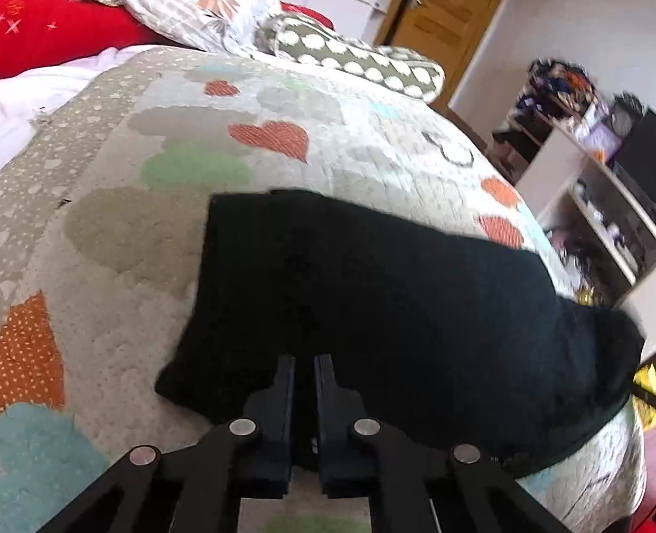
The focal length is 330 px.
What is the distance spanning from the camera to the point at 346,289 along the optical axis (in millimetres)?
167

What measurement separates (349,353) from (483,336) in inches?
4.13

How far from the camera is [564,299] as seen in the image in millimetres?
302

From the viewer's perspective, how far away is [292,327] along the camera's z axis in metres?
0.148

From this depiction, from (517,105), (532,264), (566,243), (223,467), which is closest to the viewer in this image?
(223,467)

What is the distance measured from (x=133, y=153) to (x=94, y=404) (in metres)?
0.221

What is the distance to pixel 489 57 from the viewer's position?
2296mm

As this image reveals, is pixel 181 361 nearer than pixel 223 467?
No

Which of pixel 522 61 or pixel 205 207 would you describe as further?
pixel 522 61

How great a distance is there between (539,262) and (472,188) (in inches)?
6.43

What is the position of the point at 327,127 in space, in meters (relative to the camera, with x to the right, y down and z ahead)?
(0.001, -0.180, 0.395)

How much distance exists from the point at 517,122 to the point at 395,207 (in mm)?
2172

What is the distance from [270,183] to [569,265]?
1.524m

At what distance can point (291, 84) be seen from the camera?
44.7cm

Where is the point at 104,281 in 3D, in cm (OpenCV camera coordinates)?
(-13.1, 0.8, 15.9)

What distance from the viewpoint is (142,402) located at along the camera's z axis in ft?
0.413

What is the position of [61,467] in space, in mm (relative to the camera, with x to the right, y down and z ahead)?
(-116, 89, 86)

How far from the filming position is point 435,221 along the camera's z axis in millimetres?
323

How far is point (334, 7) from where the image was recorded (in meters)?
1.570

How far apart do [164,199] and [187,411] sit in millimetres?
158

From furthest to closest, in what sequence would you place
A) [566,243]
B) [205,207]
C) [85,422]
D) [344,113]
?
[566,243] → [344,113] → [205,207] → [85,422]

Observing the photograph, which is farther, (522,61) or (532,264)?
(522,61)

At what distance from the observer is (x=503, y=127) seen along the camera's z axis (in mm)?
1966
